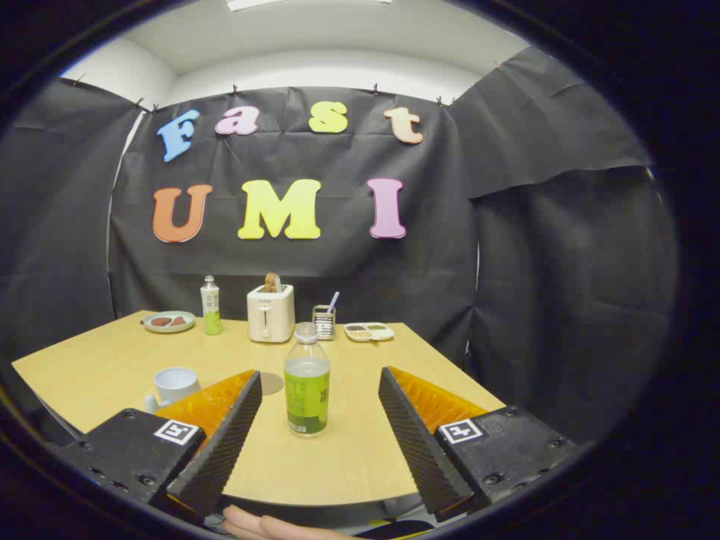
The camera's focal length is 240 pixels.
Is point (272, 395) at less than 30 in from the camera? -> Yes
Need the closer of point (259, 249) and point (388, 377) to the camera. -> Point (388, 377)
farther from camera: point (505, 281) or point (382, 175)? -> Point (382, 175)
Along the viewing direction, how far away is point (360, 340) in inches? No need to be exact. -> Roughly 28 in
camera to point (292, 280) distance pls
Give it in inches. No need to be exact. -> Roughly 37 in
